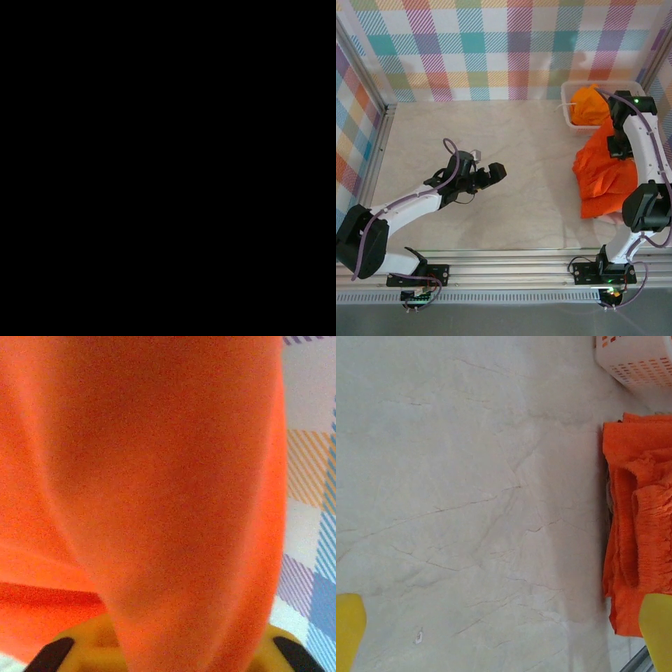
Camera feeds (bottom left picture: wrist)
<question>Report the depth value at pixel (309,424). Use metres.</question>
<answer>0.300</answer>
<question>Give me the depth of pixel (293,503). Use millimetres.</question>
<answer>354</answer>
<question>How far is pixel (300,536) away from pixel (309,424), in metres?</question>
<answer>0.143</answer>
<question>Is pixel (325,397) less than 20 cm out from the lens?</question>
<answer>nope</answer>
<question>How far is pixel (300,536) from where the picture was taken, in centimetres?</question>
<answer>35.7</answer>
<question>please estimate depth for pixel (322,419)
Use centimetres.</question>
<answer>28.5</answer>
